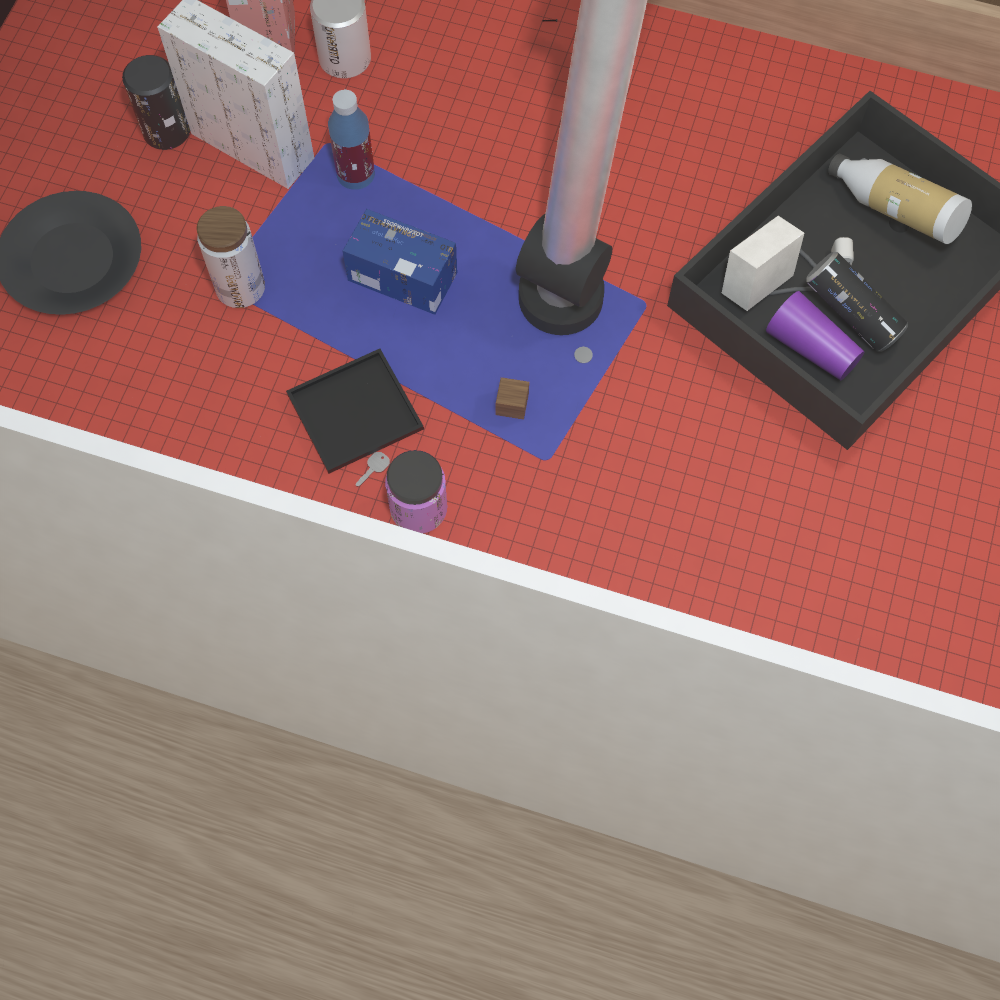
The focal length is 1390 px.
- I'm curious how wide the bottle located at [351, 142] is. Give it in m.
- About 0.05 metres.
- What's the distance between the bottle located at [351, 142] and the can located at [341, 36] (m)?
- About 0.19 metres.
